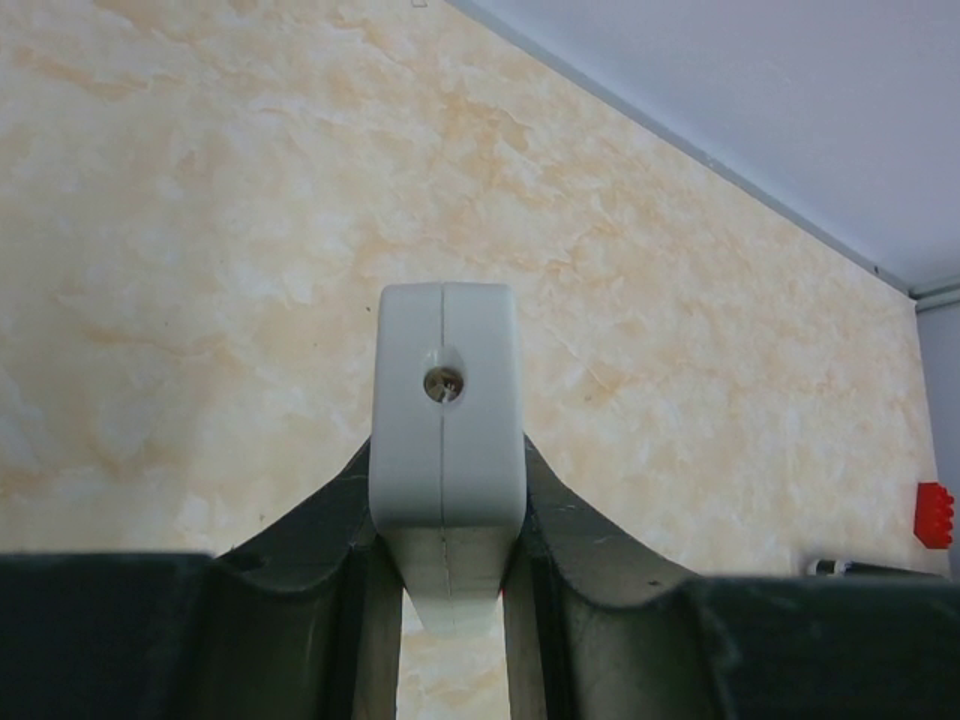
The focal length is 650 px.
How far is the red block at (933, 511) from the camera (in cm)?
69.9
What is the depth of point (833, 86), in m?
0.552
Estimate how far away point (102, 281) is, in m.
0.306
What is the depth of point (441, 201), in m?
0.429
